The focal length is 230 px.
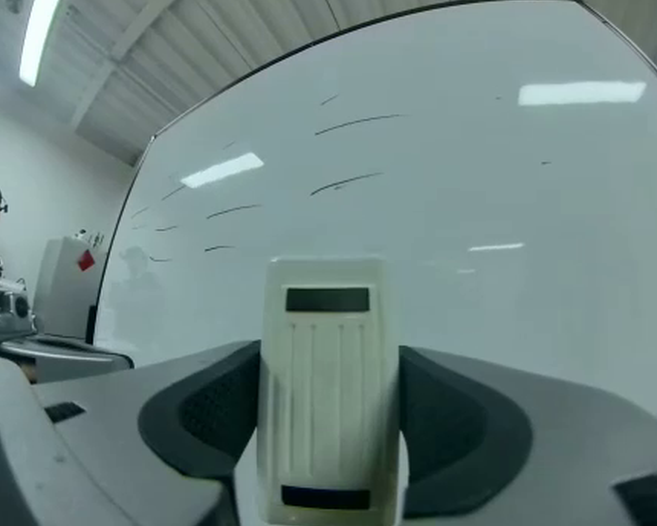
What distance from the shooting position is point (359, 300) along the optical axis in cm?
8.7

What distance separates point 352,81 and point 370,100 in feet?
0.197

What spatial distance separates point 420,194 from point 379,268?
0.449ft

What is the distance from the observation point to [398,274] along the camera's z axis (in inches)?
7.41

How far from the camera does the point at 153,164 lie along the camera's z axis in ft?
1.694

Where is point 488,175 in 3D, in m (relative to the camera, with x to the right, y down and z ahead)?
(0.143, -0.075, 0.170)

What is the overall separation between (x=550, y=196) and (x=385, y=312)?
0.189 meters

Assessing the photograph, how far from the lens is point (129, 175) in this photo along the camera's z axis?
2162 mm

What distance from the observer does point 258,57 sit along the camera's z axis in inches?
46.52

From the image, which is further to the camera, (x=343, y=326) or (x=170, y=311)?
(x=170, y=311)

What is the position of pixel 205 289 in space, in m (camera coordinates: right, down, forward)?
(-0.160, 0.037, 0.284)

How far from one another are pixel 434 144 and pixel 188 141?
520 millimetres

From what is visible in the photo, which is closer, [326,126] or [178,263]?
[326,126]

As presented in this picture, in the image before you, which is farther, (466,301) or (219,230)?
(219,230)

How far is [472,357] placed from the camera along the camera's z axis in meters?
0.150

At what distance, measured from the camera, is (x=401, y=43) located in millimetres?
251

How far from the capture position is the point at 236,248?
27.7cm
